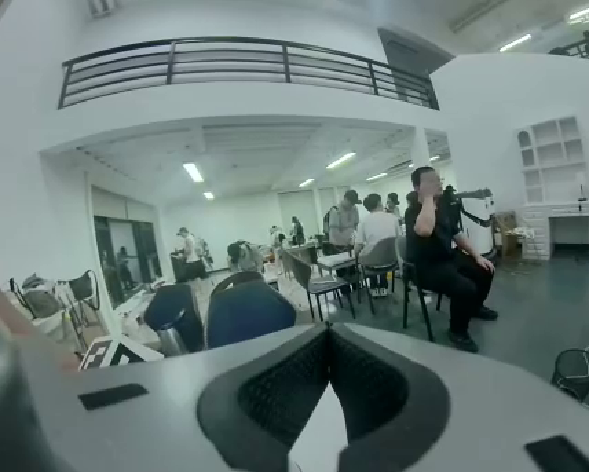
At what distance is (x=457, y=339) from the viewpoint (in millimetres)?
1236

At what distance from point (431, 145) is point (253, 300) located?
649.4 cm

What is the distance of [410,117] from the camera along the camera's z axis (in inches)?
125.41

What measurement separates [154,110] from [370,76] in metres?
3.655

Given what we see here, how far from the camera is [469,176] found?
124.74 inches

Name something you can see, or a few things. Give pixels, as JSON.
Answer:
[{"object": "white paper slip", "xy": [313, 460]}]

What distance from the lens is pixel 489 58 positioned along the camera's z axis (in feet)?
6.638

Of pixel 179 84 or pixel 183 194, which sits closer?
pixel 179 84

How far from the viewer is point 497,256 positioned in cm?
246.8

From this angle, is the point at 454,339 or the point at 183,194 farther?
the point at 183,194

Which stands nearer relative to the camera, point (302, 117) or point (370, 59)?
point (302, 117)

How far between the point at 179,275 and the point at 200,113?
5.591 m

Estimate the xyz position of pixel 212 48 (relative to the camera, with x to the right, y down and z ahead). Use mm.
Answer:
(-1334, -2735, 2379)

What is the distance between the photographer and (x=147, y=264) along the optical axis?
5546mm

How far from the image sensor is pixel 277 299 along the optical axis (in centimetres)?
112.4

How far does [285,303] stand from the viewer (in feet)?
3.670

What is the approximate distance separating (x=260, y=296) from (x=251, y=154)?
403.7 centimetres

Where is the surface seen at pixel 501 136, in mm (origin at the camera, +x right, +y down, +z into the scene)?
(3625, -1736, 2350)
